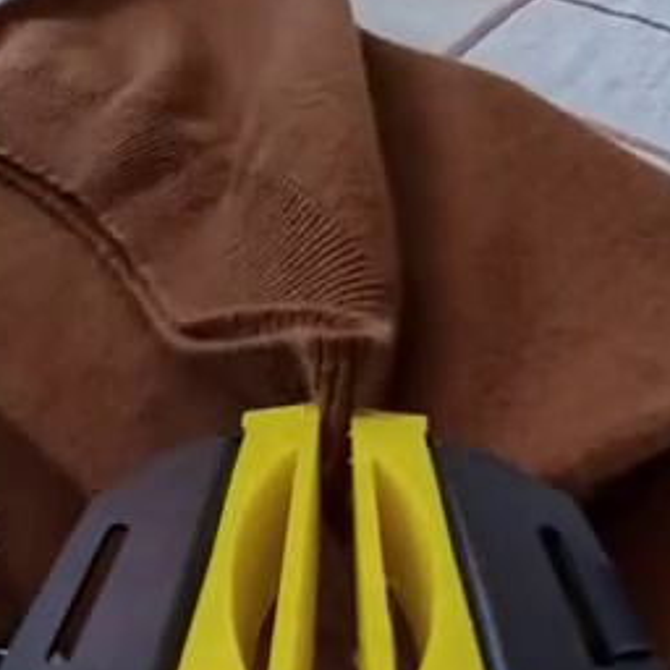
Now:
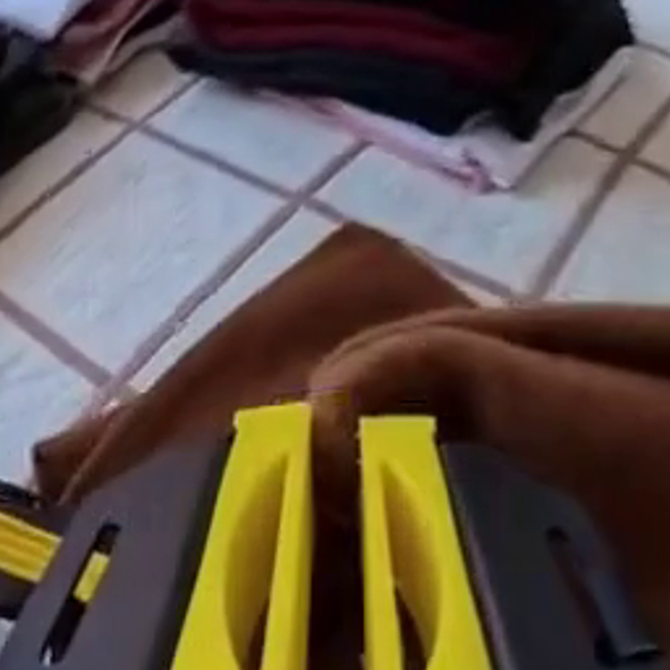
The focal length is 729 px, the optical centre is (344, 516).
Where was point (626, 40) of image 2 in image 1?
out of view
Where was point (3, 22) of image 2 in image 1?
out of view
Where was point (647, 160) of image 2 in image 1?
out of view
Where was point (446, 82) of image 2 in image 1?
out of view
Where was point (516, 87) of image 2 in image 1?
out of view
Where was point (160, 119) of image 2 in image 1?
out of view
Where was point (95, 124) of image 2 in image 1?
out of view
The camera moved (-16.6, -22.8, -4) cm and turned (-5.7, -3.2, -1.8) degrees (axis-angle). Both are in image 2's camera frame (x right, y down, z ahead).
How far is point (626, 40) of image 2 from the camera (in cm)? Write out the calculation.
In image 1: out of view, so can't triangulate
Depth ≈ 48.8 cm
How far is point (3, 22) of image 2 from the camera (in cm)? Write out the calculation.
In image 1: out of view, so can't triangulate
Depth ≈ 47.3 cm
